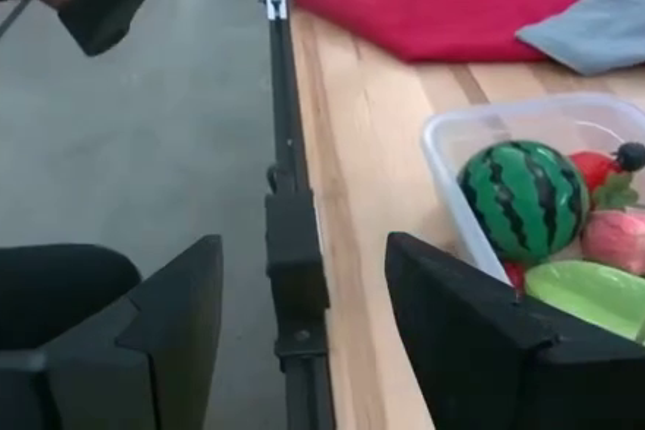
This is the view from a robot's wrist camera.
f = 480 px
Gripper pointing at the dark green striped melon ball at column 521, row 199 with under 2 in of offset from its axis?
no
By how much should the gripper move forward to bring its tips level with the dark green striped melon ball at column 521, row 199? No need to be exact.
About 4 in along the axis.
